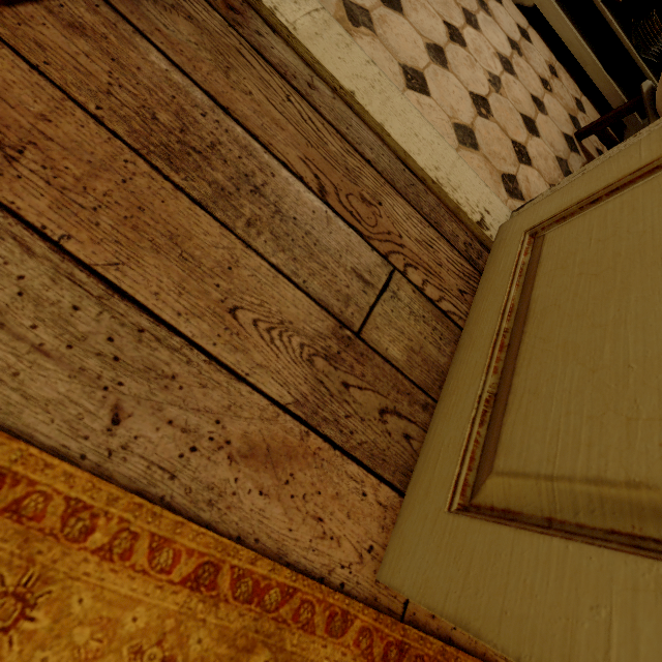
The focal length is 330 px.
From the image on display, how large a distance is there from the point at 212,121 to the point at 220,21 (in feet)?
1.10

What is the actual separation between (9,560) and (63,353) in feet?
0.87

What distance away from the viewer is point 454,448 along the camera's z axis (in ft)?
2.14

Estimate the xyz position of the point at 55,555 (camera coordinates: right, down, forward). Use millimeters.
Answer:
(-353, 288, 424)

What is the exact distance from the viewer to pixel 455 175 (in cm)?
111

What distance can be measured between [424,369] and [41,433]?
0.74m

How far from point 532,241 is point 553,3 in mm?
2133

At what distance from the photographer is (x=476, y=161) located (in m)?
1.27

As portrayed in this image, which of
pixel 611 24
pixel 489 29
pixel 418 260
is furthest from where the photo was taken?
pixel 611 24

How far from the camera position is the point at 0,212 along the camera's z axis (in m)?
0.51

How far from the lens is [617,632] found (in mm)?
326

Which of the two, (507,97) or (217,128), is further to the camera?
(507,97)

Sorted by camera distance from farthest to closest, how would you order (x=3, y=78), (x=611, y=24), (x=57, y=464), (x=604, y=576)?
(x=611, y=24) → (x=3, y=78) → (x=57, y=464) → (x=604, y=576)

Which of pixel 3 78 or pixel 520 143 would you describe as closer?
pixel 3 78

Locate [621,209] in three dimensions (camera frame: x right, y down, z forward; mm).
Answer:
(628, -263, 717)

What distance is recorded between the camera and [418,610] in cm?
65

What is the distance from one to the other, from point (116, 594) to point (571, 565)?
0.58m

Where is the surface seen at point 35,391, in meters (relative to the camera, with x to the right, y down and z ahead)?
(-0.42, 0.09, 0.47)

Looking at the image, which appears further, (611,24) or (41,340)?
(611,24)

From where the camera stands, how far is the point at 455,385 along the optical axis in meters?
0.78

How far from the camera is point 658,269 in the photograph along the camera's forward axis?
1.81 feet

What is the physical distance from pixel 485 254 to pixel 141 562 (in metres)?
1.18

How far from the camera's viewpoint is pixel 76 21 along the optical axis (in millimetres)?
661
